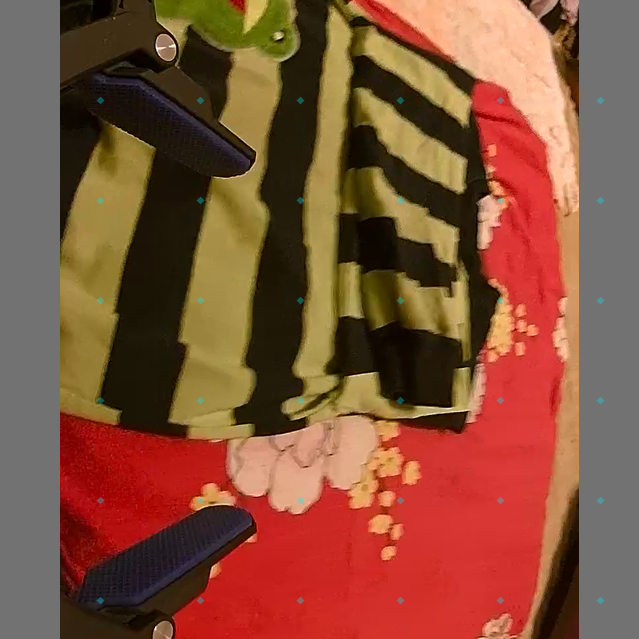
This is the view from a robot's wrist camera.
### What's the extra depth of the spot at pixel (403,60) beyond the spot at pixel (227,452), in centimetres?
11.3 cm

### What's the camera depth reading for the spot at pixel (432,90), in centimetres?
36.7 cm

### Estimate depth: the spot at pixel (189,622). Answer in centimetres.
19.7 cm

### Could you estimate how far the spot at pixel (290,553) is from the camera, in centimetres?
25.3 cm

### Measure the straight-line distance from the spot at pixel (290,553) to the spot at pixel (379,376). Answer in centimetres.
15.0 cm

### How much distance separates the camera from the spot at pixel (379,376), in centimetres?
30.9 cm

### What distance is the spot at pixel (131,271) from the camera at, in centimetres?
21.2 cm

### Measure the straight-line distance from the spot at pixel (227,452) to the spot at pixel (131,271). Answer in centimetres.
12.0 cm

